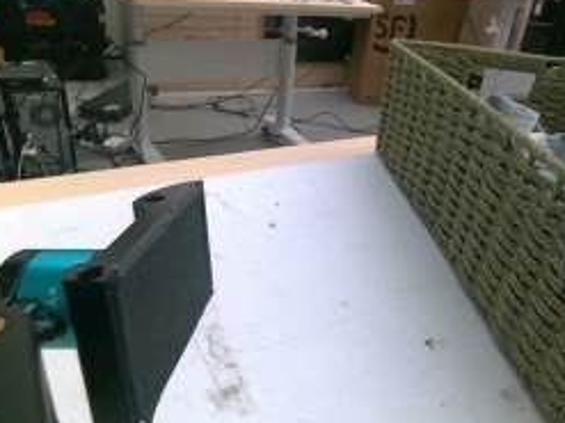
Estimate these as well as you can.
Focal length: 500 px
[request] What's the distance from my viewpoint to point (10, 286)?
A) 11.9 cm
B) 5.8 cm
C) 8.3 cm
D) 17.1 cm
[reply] C
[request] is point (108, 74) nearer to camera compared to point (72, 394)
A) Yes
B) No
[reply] B
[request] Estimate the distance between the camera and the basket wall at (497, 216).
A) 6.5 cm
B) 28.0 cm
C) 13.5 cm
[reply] B
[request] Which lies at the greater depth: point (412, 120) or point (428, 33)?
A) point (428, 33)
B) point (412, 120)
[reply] A
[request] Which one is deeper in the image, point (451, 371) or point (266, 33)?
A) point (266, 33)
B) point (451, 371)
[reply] A
